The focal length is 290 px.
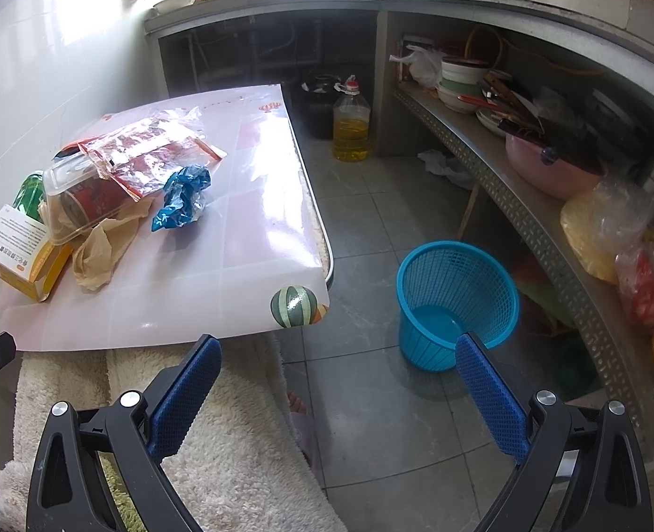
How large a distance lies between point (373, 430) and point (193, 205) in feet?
1.704

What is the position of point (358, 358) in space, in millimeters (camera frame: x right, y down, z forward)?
(68, 206, 614)

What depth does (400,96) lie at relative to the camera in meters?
0.878

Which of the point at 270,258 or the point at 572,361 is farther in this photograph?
the point at 572,361

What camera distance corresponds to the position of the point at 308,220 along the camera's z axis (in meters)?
0.234

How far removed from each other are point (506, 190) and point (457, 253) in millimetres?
170

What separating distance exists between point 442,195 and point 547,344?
63.9 cm

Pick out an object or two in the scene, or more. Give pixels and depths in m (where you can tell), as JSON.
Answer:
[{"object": "blue mesh basket", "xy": [457, 300]}, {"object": "oil jug", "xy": [351, 125], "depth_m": 1.065}]

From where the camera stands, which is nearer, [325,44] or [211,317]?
[211,317]

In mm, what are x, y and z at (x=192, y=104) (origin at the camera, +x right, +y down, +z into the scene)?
(-282, -330, 480)

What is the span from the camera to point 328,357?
621mm

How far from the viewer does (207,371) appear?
3.80 inches

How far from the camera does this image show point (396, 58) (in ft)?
2.586

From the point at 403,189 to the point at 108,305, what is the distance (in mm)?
994

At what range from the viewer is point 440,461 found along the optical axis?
45.1cm

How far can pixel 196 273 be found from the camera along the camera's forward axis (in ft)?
0.650

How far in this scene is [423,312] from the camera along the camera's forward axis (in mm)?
669

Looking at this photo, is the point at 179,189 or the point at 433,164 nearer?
the point at 179,189
